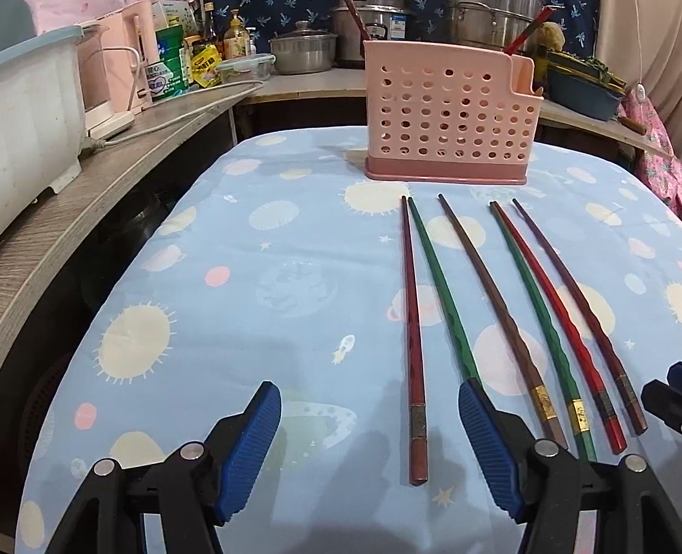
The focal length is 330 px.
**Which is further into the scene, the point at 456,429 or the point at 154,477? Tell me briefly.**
The point at 456,429 is the farther one.

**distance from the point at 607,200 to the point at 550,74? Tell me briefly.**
I'd say 0.609 m.

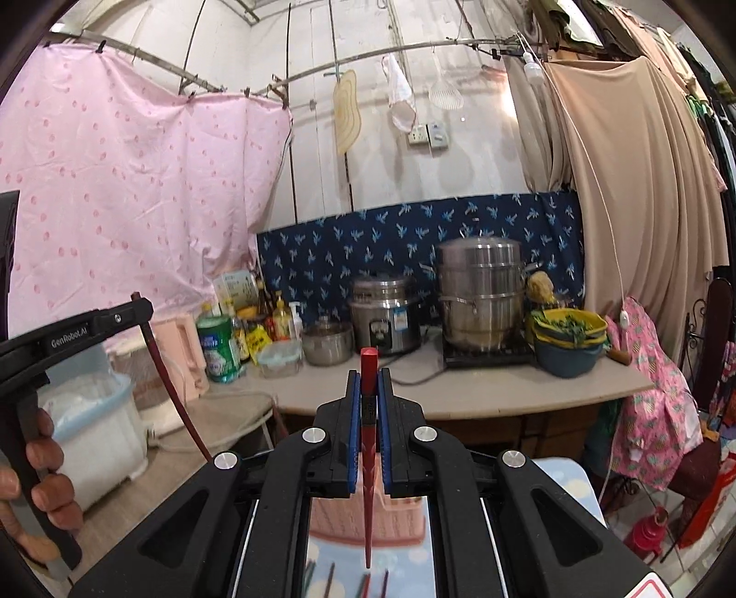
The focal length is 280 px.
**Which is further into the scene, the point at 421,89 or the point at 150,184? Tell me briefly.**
The point at 421,89 is the farther one.

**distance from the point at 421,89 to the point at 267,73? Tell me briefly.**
I'd say 0.830 m.

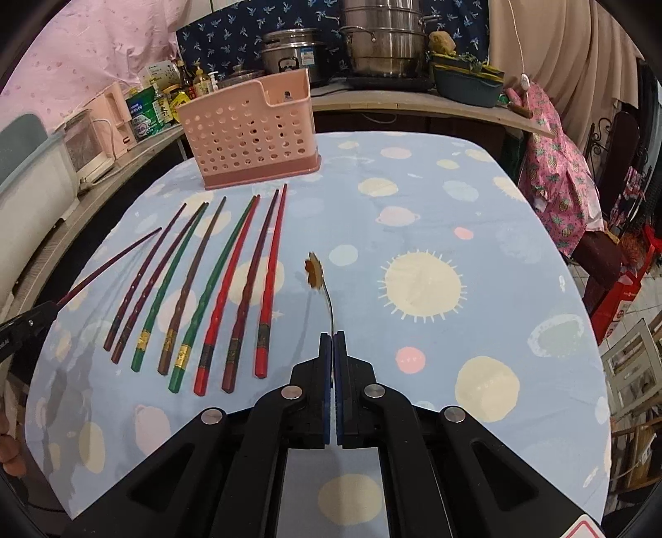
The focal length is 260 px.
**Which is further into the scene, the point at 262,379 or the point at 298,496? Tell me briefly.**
The point at 262,379 is the farther one.

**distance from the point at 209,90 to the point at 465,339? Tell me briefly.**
I'd say 1.236 m.

